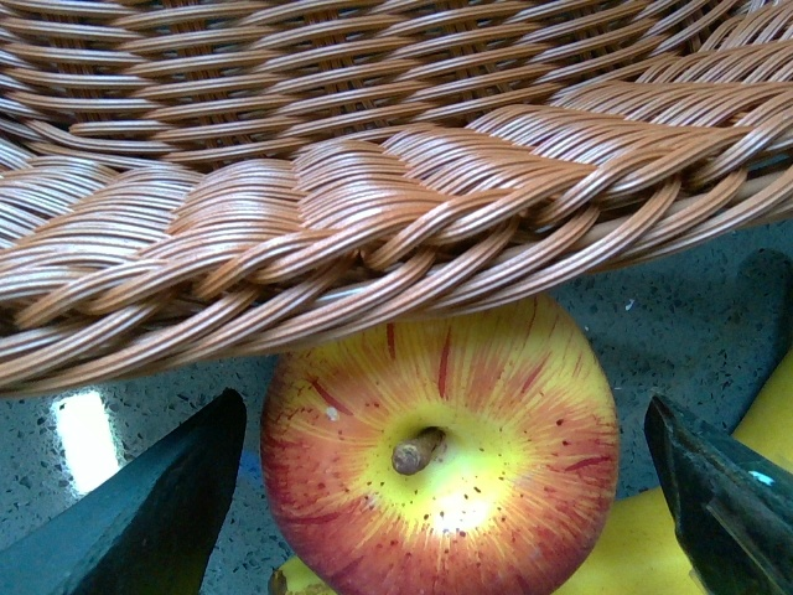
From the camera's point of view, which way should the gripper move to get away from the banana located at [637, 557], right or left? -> left
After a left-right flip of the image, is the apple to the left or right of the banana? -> right
